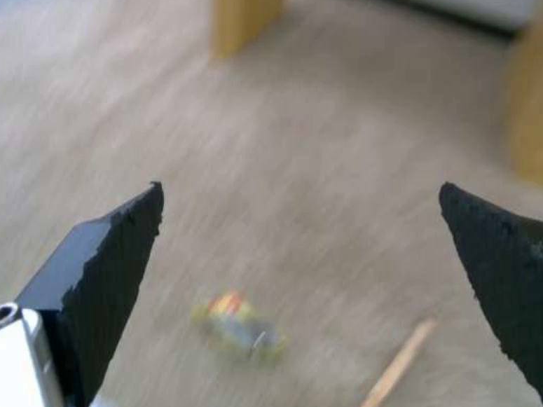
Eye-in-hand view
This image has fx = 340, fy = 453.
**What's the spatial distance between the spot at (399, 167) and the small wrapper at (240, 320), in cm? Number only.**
32.7

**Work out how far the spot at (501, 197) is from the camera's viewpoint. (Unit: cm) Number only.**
52.5

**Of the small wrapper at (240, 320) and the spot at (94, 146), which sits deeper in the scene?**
spot at (94, 146)

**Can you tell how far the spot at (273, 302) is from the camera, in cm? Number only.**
39.4

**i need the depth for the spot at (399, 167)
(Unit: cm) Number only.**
54.8

